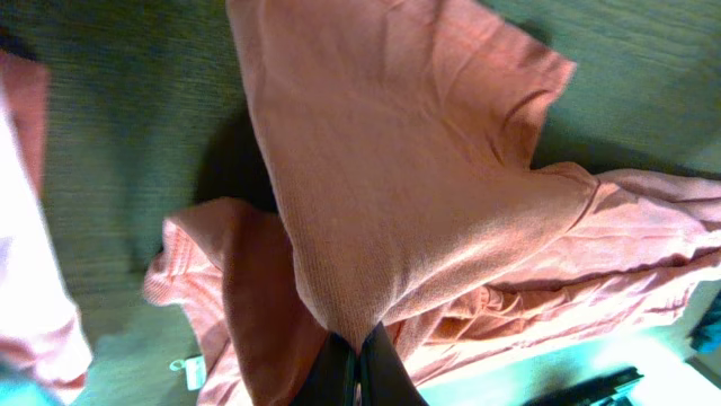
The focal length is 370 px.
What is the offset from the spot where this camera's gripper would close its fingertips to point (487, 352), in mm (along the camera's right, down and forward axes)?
(123, 112, 262)

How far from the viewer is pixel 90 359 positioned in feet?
0.627

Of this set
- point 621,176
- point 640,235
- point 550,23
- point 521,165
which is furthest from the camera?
point 640,235

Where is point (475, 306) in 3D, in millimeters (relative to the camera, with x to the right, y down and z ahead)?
(90, 81, 291)

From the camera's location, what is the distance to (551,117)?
0.242m

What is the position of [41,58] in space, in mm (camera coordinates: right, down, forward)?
(-113, -51, 127)

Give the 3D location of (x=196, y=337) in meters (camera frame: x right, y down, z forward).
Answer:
(-0.101, 0.081, 0.222)

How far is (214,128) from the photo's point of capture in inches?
6.40

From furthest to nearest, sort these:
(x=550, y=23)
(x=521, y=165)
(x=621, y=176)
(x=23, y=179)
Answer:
(x=621, y=176)
(x=521, y=165)
(x=550, y=23)
(x=23, y=179)

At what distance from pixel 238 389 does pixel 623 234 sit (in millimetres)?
353

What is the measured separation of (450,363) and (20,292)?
12.36 inches

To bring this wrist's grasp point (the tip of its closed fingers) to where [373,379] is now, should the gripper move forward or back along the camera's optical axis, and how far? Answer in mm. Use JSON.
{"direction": "back", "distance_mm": 33}

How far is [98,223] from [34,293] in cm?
3.6

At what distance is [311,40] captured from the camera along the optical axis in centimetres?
15.9

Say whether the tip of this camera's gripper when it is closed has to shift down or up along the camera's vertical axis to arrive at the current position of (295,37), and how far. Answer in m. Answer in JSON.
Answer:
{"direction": "up", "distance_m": 0.105}

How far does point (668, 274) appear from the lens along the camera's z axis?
42.6 centimetres

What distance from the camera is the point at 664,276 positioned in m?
0.424

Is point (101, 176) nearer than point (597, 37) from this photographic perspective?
Yes

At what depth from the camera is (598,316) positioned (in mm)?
415

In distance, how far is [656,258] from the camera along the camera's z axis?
0.401 meters

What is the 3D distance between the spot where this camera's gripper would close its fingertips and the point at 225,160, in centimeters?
11.3

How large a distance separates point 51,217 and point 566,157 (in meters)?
0.309

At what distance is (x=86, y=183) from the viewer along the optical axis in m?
0.154

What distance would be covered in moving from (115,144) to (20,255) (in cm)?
5.3

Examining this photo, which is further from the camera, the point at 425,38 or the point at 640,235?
the point at 640,235

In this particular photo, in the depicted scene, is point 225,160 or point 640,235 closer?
point 225,160

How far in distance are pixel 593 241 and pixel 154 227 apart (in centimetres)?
34.1
